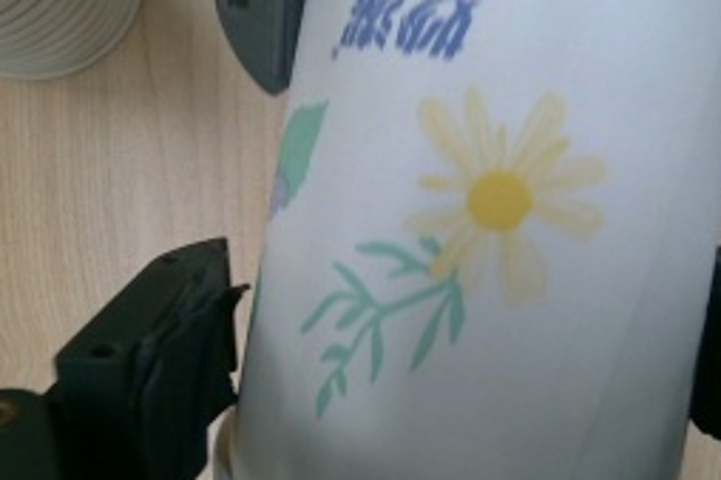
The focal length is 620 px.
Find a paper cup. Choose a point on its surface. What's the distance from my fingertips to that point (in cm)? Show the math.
Where the fingertips would meet: pixel (444, 304), depth ≈ 11.2 cm
Paper cup: pixel (452, 435), depth ≈ 6.0 cm
Ahead = object depth - fingertip depth = 6.0 - 11.2 = -5.2 cm
Right of the fingertips ≈ -0.4 cm
Down from the fingertips ≈ 1.0 cm
Straight-line distance = sqrt(ahead^2 + right^2 + down^2) = sqrt((-5.2)^2 + (-0.4)^2 + 1.0^2) = 5.3 cm
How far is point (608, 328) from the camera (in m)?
0.06
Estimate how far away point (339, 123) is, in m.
0.06
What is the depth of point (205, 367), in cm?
7.7
